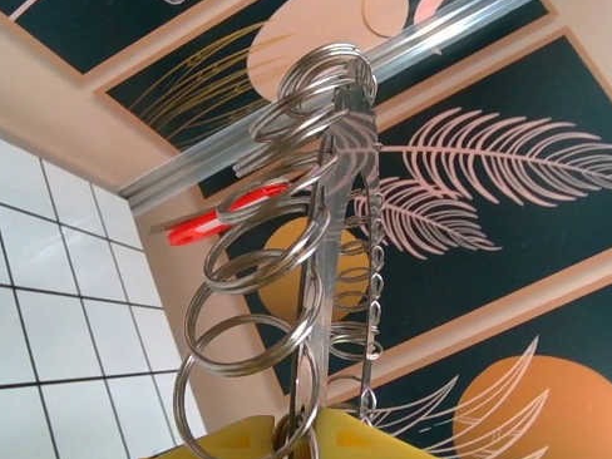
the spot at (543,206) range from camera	71.2 centimetres
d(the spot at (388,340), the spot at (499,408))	17.3 centimetres
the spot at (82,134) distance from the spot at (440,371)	60.3 centimetres
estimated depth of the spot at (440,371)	69.6 centimetres
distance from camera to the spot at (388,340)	72.4 centimetres
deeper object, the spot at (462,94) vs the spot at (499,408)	The spot at (462,94)
